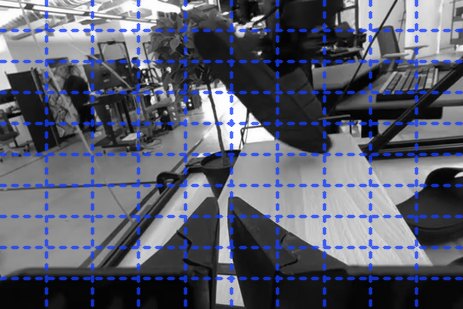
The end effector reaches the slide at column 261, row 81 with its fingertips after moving 0.08 meters right, 0.02 meters up and 0.29 meters forward.
